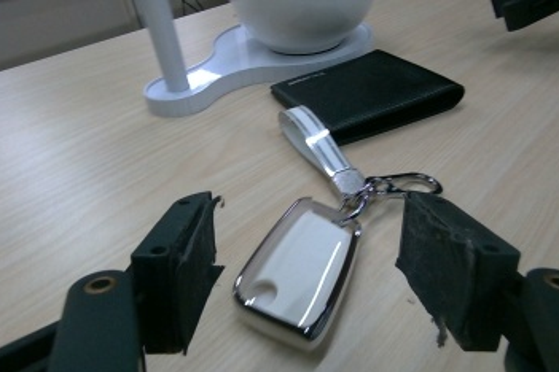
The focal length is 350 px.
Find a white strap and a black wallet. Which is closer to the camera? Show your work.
White strap: pixel (319, 143), depth: about 20.9 cm
Black wallet: pixel (371, 96), depth: about 24.9 cm
Comparison: 20.9 < 24.9
Answer: white strap
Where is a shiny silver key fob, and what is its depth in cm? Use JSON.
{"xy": [300, 266], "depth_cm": 14.6}
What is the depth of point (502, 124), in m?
0.242
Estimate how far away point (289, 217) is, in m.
0.167
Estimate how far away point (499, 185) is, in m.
0.196
